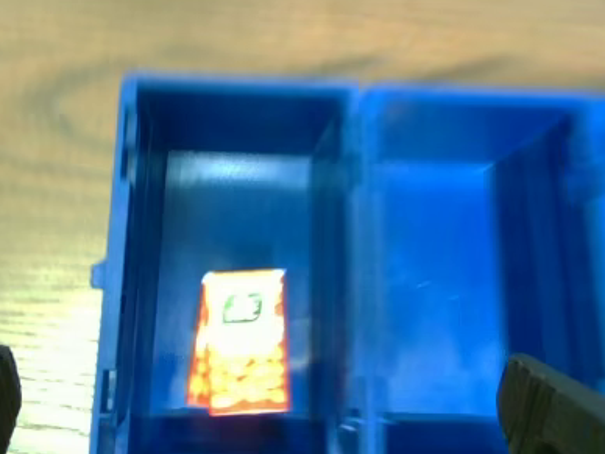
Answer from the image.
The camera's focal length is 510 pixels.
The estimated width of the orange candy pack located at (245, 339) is 4cm.
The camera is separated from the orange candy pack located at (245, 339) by 22cm.
